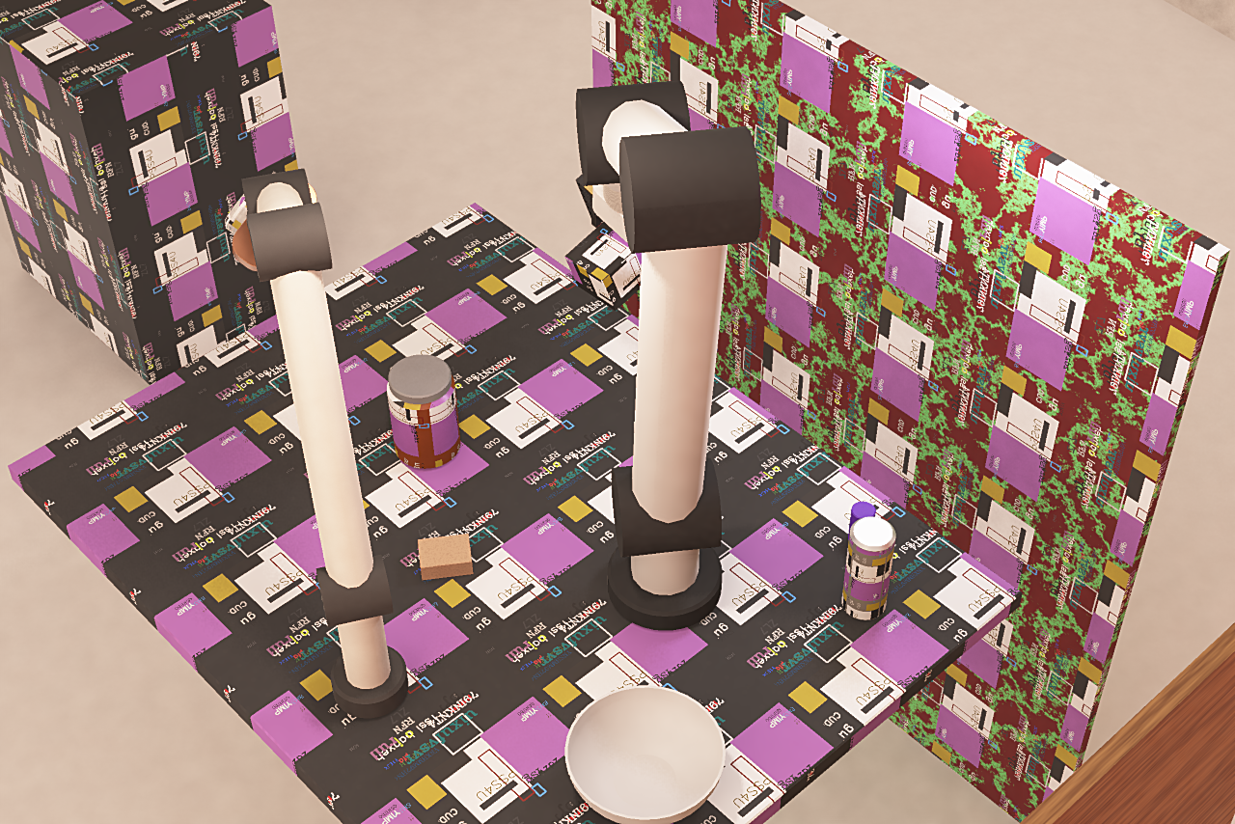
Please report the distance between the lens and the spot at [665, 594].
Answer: 2.23m.
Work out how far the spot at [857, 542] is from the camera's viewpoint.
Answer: 2.16m.
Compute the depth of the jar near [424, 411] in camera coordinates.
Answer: 2.35m.
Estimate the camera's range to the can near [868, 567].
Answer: 2.18m.
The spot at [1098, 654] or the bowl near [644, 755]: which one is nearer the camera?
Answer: The bowl near [644, 755].
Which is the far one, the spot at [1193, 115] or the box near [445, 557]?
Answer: The spot at [1193, 115].
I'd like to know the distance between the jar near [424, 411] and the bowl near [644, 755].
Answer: 0.53m.
